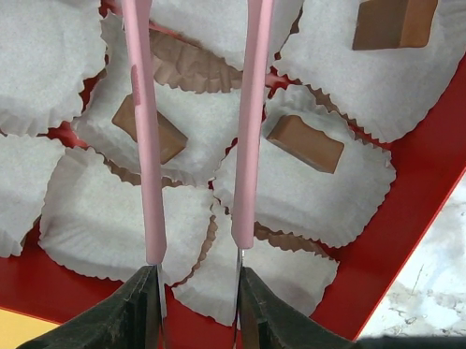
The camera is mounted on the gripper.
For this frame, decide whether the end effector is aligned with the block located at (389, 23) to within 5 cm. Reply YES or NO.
NO

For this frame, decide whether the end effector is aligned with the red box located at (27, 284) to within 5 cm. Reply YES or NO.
NO

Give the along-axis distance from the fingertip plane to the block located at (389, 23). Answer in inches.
3.3

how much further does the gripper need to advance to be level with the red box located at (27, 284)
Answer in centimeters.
1.5

